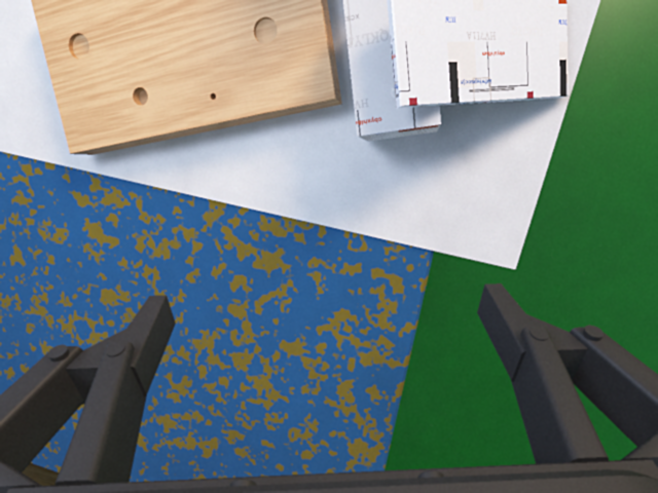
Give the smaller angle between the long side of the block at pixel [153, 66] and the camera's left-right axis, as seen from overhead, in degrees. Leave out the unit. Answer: 9
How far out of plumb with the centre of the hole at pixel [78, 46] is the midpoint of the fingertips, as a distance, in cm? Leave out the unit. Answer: 23.5
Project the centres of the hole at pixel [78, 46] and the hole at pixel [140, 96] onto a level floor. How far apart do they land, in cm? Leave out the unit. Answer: 5.5
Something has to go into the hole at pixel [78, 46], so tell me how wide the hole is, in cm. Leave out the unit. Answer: 1.6
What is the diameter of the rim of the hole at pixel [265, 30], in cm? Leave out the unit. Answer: 1.5
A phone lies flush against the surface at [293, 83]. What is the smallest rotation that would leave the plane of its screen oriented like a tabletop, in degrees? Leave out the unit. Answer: 0
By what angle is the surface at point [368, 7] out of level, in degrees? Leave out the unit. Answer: 0
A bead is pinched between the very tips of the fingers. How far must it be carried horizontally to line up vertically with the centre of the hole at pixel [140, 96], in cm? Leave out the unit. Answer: 18.0
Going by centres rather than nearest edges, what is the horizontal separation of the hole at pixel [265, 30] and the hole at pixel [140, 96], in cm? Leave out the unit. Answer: 9.6
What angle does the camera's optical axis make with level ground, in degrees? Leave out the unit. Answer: 73
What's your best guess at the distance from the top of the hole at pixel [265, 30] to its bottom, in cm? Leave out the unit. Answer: 0.3
